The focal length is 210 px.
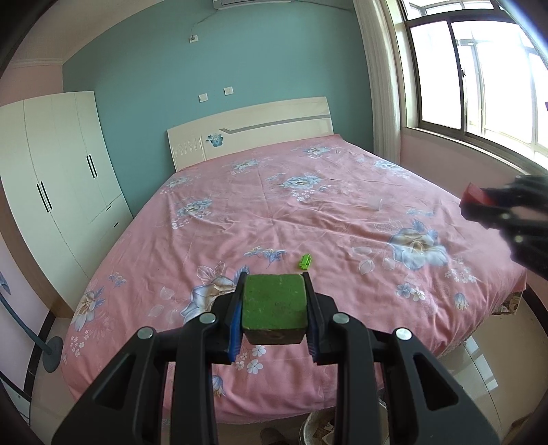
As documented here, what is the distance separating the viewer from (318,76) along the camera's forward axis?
184.0 cm

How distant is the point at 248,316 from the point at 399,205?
85.7 centimetres

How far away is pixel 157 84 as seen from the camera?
162.5cm

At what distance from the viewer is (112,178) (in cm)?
196.1

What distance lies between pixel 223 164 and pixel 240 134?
0.457 meters

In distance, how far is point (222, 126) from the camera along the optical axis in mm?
1964

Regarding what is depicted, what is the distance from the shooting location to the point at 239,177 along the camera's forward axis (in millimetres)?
1411

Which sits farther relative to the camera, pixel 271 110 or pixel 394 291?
pixel 271 110

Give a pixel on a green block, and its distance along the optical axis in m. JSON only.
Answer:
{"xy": [273, 304], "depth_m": 0.090}

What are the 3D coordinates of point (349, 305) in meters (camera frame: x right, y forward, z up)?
(0.169, 0.446, -0.182)

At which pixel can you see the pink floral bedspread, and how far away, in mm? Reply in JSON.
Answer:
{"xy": [308, 219], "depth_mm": 802}

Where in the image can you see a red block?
(475, 194)

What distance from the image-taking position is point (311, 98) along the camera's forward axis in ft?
6.357

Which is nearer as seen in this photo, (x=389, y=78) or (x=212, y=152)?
(x=389, y=78)

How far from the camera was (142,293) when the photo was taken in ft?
1.881

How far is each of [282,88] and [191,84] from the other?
0.980 m

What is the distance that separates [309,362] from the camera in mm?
347

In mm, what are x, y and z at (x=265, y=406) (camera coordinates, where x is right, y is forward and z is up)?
(-21, 306, -359)

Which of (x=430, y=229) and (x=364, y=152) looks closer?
(x=430, y=229)

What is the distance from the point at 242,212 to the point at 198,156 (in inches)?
58.56
